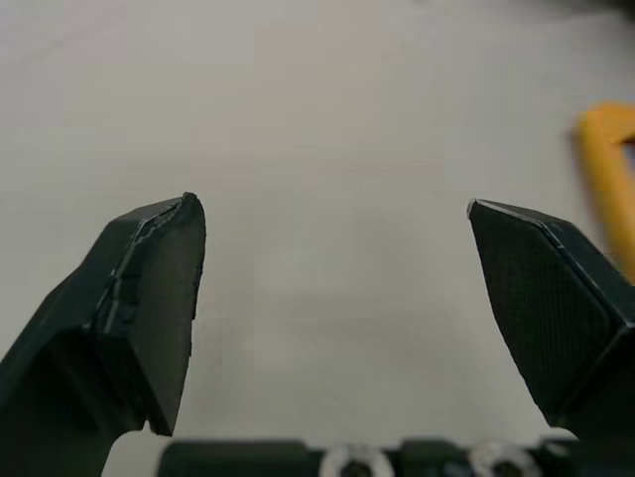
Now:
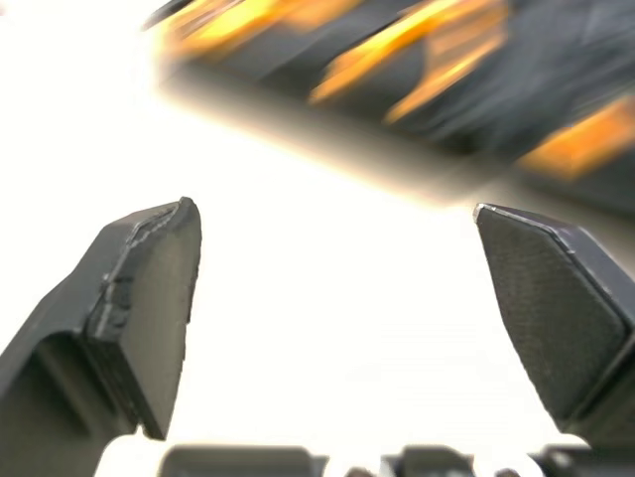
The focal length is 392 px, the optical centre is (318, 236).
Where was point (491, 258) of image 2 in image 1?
on the gripper
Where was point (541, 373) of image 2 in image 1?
on the gripper
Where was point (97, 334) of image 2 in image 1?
on the gripper
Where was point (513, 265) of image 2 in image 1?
on the gripper
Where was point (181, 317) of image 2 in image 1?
on the gripper
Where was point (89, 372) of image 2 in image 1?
on the gripper
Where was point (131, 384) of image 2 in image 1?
on the gripper
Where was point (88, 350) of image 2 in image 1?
on the gripper
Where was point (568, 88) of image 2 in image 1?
out of view
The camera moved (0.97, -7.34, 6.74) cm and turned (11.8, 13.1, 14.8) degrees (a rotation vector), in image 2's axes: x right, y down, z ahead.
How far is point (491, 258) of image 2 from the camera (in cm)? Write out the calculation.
Same point in image 1: it moves with the camera, so can't triangulate
Depth by eye ≈ 9.3 cm
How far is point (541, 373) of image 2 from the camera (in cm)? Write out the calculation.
Same point in image 1: it moves with the camera, so can't triangulate
Depth by eye ≈ 7.5 cm
